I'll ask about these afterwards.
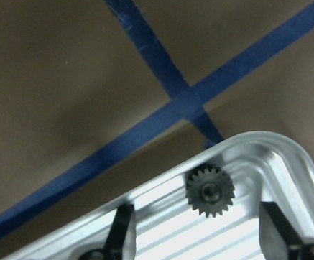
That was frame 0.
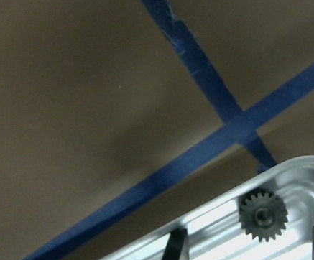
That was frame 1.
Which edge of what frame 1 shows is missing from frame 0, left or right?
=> left
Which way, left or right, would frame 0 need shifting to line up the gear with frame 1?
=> right
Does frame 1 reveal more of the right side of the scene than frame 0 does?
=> no
